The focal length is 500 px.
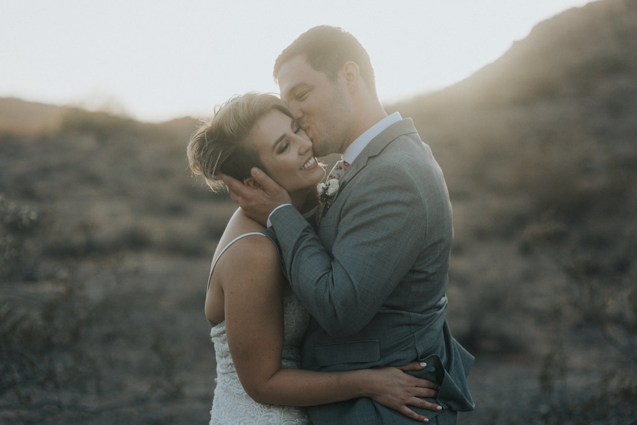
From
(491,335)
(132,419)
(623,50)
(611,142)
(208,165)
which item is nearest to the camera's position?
(208,165)

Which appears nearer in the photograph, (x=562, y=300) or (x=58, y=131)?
(x=562, y=300)

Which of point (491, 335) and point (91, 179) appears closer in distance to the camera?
point (491, 335)

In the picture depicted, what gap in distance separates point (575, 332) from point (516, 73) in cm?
1683

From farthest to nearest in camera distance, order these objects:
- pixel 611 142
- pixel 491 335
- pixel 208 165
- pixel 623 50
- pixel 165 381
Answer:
pixel 623 50
pixel 611 142
pixel 491 335
pixel 165 381
pixel 208 165

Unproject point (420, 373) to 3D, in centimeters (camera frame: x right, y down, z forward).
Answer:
(42, 65, 204)

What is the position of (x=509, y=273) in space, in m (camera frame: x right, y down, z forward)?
(3.81, 1.22, 10.01)

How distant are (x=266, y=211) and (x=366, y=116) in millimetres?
757

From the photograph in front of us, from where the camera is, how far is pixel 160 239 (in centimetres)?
1291

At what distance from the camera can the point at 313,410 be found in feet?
6.98

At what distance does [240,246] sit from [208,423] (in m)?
3.87

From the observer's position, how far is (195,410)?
5.56 m

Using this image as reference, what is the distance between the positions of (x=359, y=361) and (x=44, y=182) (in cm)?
1768

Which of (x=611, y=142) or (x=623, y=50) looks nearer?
(x=611, y=142)

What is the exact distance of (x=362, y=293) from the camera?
1743mm

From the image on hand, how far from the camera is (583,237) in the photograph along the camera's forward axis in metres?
10.8

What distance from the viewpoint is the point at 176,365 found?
6.95 meters

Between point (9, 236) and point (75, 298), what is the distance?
3.94ft

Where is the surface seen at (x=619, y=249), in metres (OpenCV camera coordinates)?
(5.99, 0.73, 9.97)

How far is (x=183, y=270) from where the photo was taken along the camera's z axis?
34.9ft

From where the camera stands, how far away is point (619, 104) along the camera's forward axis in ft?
56.3

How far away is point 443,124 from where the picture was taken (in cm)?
2066

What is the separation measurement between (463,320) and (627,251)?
13.4 ft
